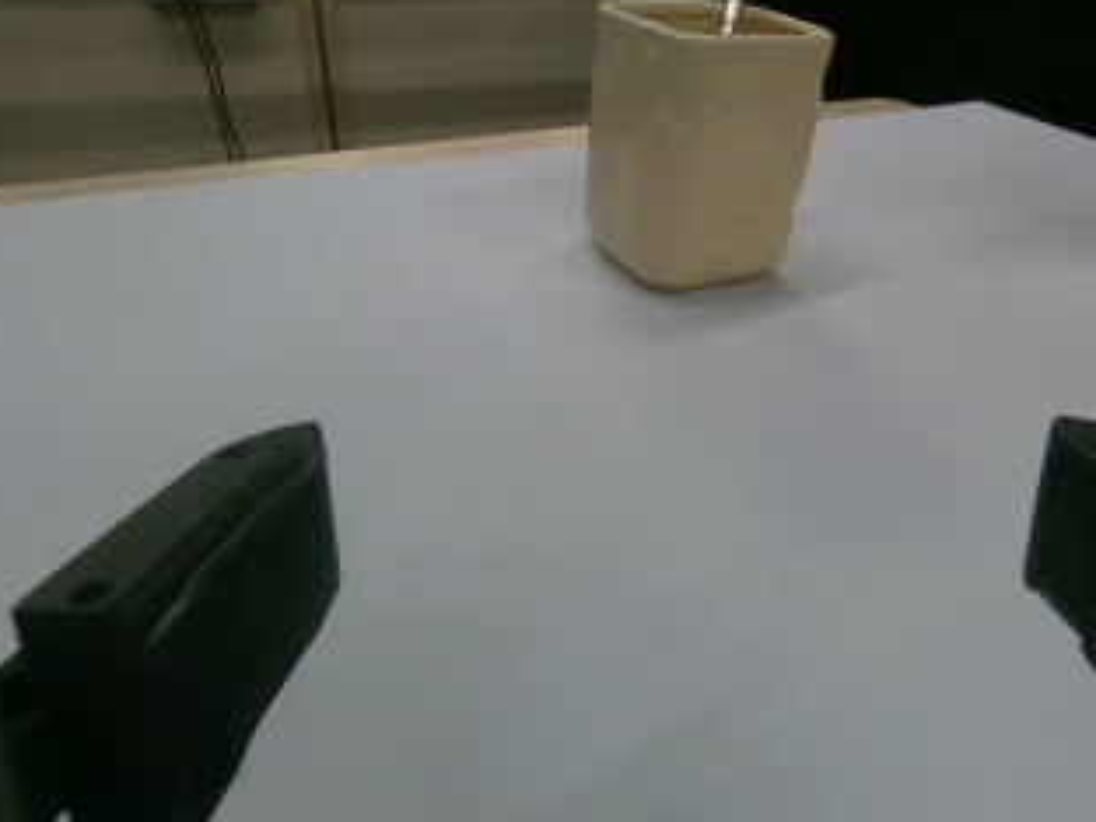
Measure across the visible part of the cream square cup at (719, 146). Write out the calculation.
True size ≈ 9.8 cm
Opposite edges: (588, 138), (812, 153)
Size in pixels = sqrt((812 - 588)^2 + (153 - 138)^2) = 225 px
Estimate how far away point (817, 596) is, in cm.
20.8
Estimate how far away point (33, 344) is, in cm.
27.7
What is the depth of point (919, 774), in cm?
16.9
